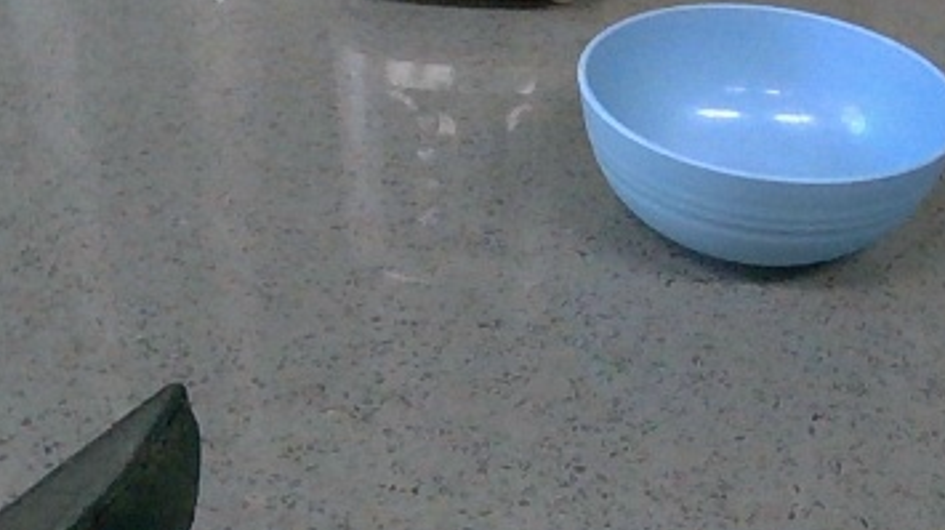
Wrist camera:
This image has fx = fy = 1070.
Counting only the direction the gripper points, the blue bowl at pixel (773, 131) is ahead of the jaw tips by 12.4 inches.
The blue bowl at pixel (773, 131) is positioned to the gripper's right.
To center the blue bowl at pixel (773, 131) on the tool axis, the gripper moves 3.6 inches right and 4.9 inches down.
